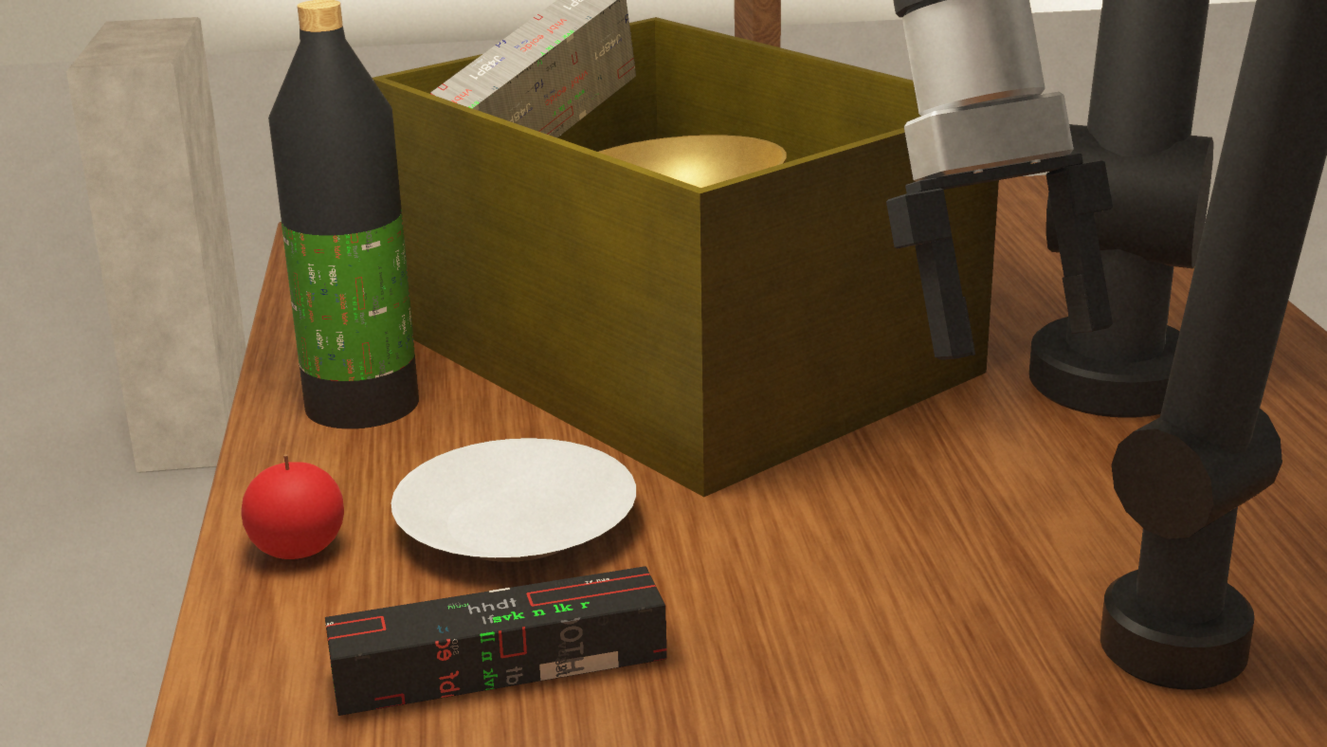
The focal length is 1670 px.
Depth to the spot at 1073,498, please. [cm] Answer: Around 114 centimeters
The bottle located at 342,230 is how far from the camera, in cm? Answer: Around 119 centimeters
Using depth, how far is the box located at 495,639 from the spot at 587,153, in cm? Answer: Around 37 centimeters
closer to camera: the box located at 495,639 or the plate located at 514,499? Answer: The box
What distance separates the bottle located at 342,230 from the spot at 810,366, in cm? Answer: Around 35 centimeters
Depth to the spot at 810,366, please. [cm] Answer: Around 118 centimeters
